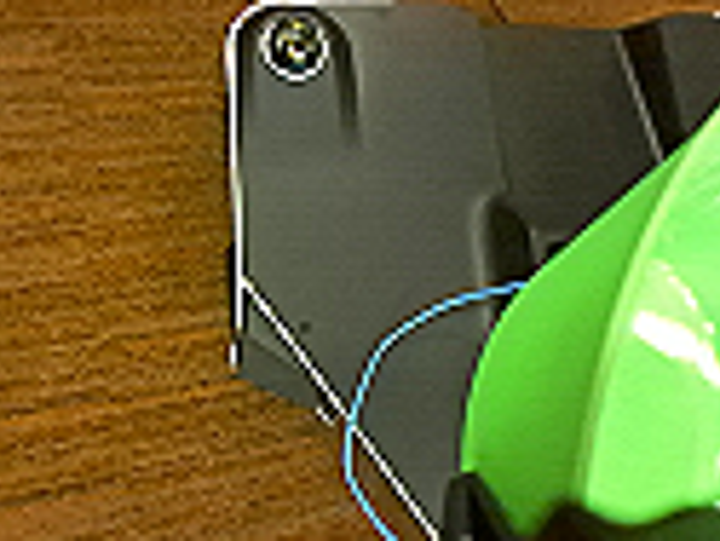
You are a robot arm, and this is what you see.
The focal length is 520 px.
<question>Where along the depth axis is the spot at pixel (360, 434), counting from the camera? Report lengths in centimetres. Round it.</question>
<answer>I'd estimate 38 cm.</answer>
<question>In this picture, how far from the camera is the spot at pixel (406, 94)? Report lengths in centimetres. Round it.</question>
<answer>That's 45 cm.</answer>
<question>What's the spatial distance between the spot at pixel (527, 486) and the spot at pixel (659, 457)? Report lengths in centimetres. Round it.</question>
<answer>Best guess: 8 cm.</answer>
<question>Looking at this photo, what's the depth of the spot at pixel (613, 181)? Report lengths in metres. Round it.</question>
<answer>The spot at pixel (613, 181) sits about 0.49 m away.</answer>
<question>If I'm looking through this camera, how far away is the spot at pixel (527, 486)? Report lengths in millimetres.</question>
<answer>Roughly 108 mm from the viewpoint.</answer>
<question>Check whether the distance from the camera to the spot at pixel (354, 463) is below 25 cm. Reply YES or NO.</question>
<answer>NO</answer>
